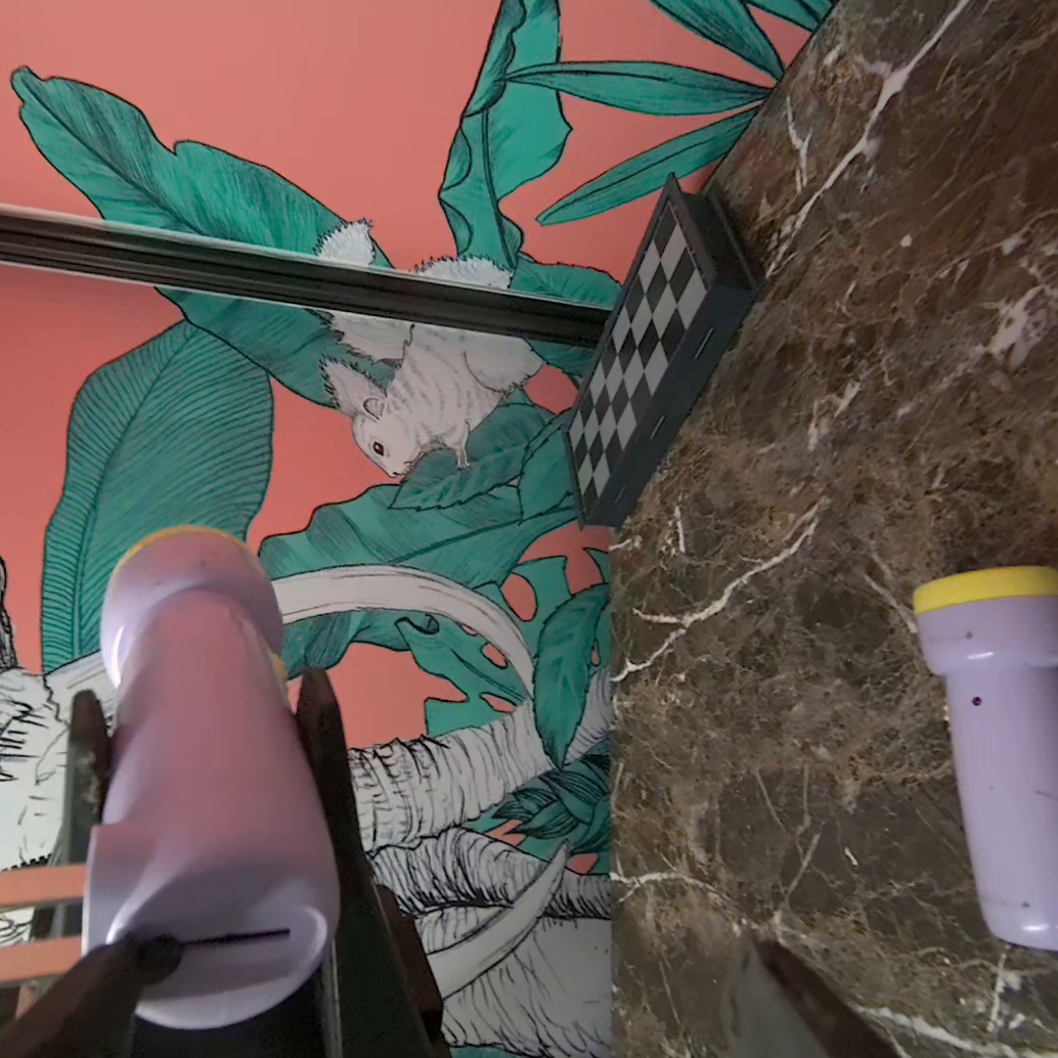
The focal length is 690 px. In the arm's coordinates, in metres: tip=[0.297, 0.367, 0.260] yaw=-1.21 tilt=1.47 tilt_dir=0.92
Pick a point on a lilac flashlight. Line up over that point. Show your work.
Lilac flashlight: pixel (996, 621)
Spot straight below the gripper: (435, 974)
Error right in the picture ≈ -0.068 m (measured parallel to the ground, though from here the point appears right of the landing spot)
Error up in the picture ≈ 0.110 m
Picture right, in the arm's axes = (cos(yaw), sin(yaw)) = (cos(-1.21), sin(-1.21)) = (0.353, -0.936)
Picture up, in the arm's axes = (-sin(yaw), cos(yaw)) = (0.936, 0.353)
Move = error right × picture right + error up × picture up = -0.068 × (0.353, -0.936) + 0.110 × (0.936, 0.353) = (0.079, 0.102) m
New position = tip + move = (0.297, 0.367) + (0.079, 0.102) = (0.376, 0.469) m
Distance to move = √(0.079² + 0.102²) = 0.129 m
Already lined up (within 0.02 m)? 0.129 ≥ 0.02, so no
